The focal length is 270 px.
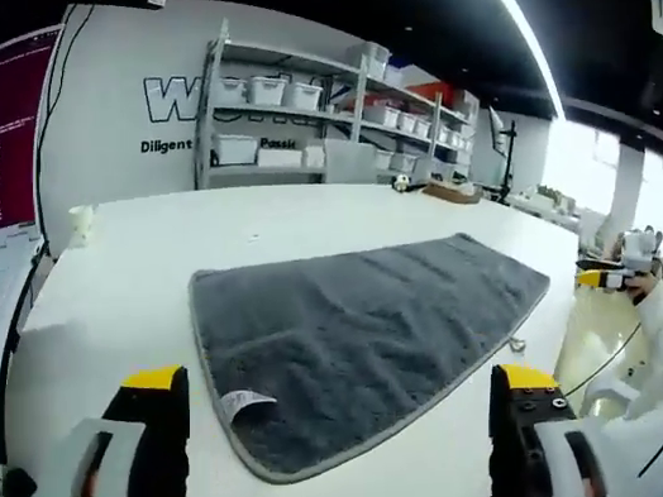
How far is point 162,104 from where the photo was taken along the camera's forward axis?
6.190 ft

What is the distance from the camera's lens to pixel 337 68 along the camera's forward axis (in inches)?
91.03

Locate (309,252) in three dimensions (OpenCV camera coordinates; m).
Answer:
(-0.044, 0.008, 0.536)

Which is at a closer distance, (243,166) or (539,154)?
(243,166)

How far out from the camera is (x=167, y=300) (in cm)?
32.7

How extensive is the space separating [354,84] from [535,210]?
8.857 ft

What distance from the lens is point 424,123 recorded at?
131.36 inches

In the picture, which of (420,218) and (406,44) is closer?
(420,218)

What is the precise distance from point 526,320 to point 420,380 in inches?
10.61

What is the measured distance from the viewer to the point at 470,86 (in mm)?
4130

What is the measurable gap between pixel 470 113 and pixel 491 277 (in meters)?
4.992

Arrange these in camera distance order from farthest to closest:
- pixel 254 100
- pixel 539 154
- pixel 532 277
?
pixel 539 154 → pixel 254 100 → pixel 532 277

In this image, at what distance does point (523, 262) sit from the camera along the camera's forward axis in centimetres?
62.0

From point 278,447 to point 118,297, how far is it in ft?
1.061

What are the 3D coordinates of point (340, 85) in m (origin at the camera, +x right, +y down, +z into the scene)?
(0.110, -2.067, 2.943)

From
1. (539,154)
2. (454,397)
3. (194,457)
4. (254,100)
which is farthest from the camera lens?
(539,154)

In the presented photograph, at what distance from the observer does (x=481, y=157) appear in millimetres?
5188

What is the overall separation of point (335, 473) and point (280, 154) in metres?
2.620

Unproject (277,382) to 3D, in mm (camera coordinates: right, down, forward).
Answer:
(-52, 128, 229)

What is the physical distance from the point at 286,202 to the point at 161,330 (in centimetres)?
69.0

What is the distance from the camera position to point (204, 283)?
365mm

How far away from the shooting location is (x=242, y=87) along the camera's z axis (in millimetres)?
1924
